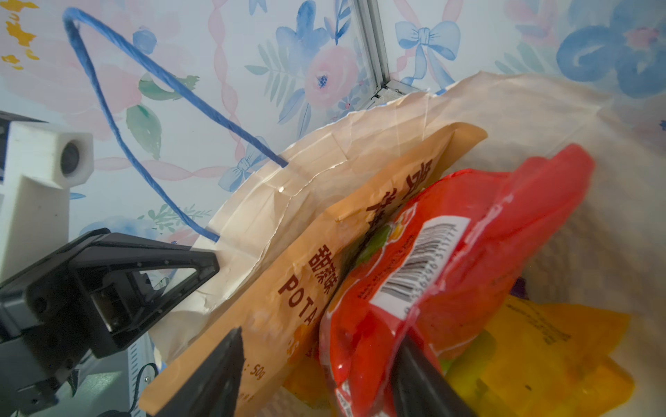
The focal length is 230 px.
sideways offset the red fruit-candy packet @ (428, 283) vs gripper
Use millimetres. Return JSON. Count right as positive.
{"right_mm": 41}

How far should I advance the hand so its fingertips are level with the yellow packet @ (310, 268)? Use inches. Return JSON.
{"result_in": 2.0}

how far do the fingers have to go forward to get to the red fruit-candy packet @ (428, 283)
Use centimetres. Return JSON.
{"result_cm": 0.5}

